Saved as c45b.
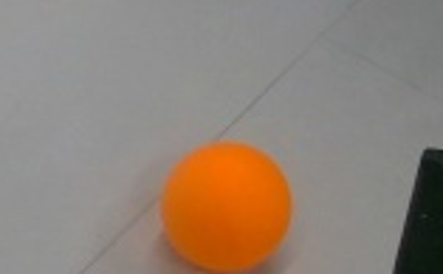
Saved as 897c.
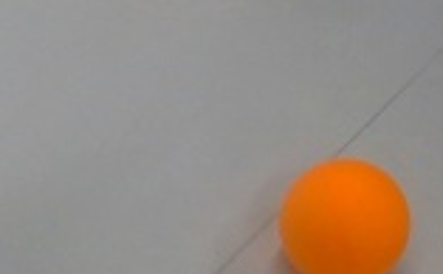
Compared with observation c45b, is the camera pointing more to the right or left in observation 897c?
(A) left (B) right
A
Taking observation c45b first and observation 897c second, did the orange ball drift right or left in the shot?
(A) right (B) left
A
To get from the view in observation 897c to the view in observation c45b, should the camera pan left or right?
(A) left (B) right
B
